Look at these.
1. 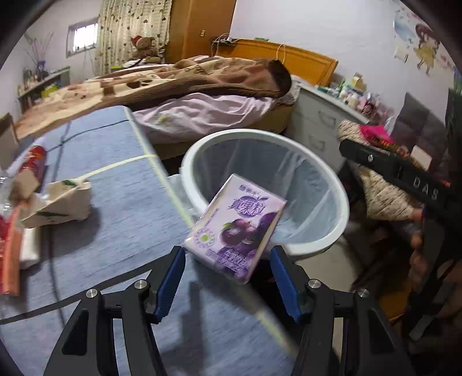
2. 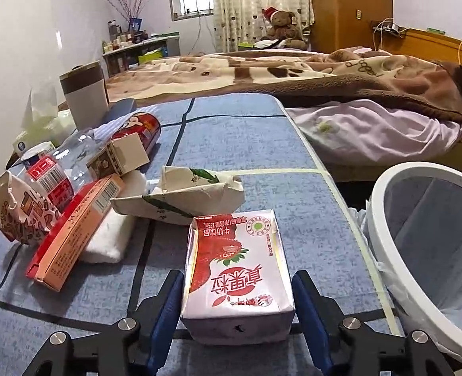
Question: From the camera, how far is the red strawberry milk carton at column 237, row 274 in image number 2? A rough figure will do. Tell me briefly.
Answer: Depth: 110 mm.

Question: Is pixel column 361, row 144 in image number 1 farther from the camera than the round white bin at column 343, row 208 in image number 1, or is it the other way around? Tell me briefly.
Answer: The round white bin at column 343, row 208 in image number 1, I'd say.

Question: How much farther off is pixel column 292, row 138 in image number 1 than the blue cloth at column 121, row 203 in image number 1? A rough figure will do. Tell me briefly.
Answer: Depth difference is 713 mm.

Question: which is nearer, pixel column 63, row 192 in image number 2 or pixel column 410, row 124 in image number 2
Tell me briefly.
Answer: Going with pixel column 63, row 192 in image number 2.

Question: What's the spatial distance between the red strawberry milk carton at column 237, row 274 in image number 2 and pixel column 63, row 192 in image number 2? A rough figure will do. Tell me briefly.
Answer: 205 mm

